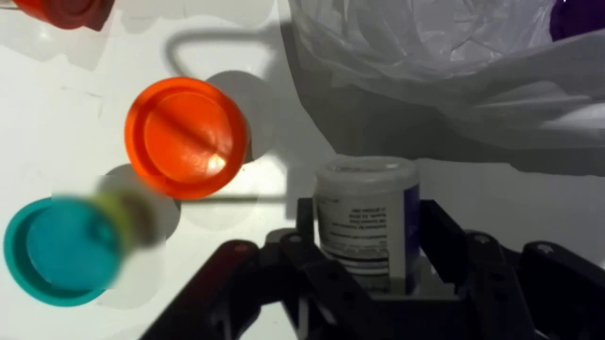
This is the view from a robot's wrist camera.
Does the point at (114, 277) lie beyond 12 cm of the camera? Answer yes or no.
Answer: Yes
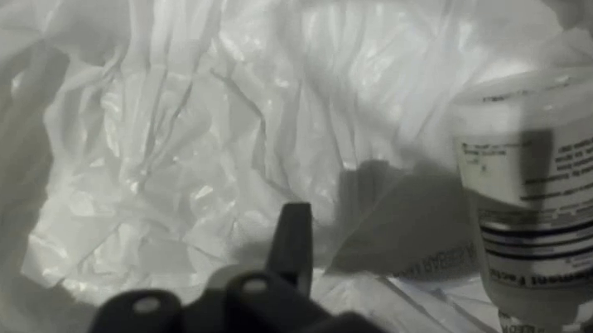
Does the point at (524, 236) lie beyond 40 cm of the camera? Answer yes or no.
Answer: No
